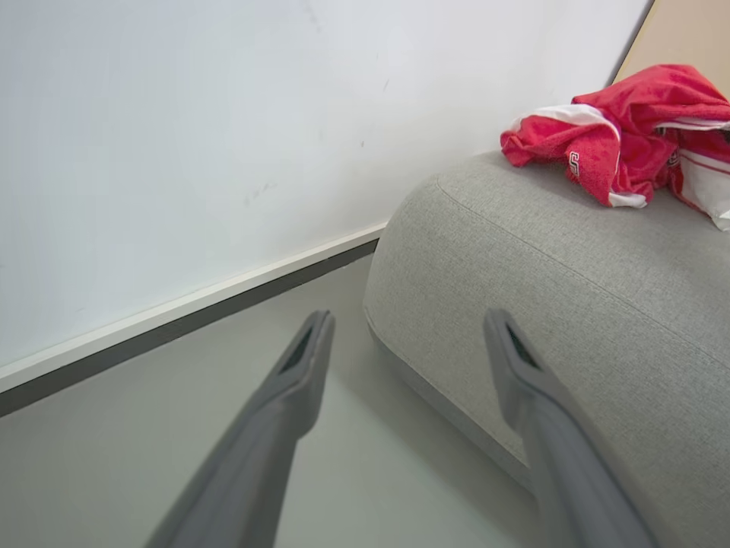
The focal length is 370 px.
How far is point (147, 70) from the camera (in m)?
0.348
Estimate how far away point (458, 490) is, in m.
0.498
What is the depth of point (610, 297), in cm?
33.2
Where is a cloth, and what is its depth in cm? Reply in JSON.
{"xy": [635, 138], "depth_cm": 39.2}
